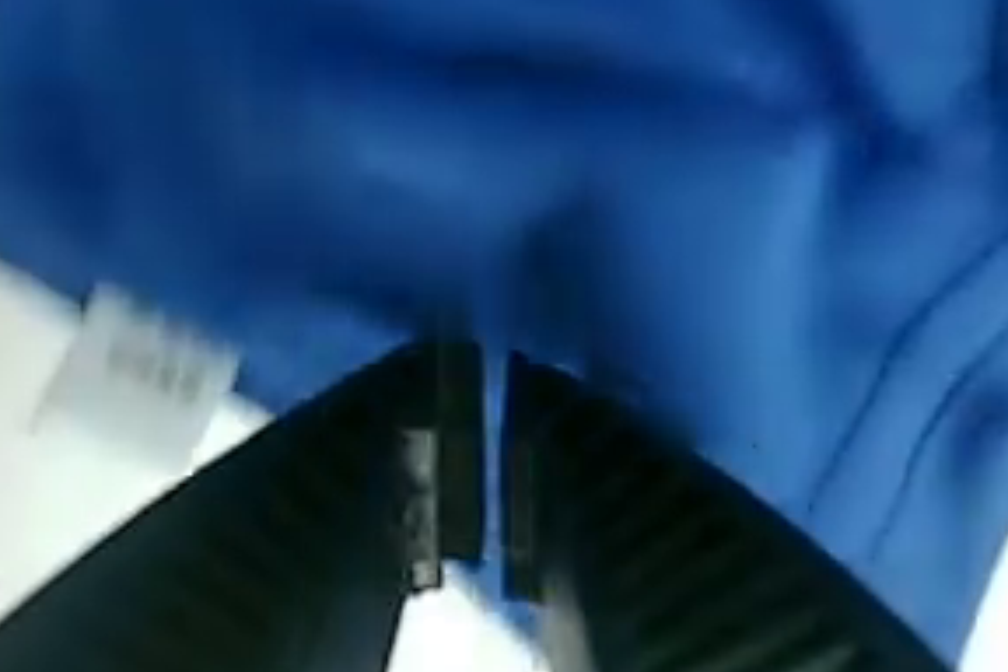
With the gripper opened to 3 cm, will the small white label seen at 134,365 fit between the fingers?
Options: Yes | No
Yes

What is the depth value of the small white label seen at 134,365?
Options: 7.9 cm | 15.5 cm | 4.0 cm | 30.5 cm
15.5 cm

